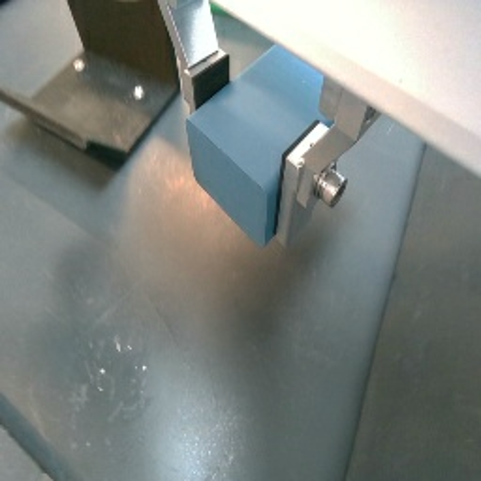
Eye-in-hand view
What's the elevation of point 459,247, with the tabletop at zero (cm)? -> Its height is 3.2 centimetres.
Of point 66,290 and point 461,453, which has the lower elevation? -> Point 66,290 is lower.
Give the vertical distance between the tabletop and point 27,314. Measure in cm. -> It's 0.0 centimetres up.
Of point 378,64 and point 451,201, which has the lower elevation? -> Point 451,201 is lower.
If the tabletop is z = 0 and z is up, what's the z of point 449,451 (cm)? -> Its height is 3.8 centimetres.
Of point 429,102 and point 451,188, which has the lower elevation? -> It's point 451,188.
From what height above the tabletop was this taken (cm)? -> It's 16.6 centimetres up.
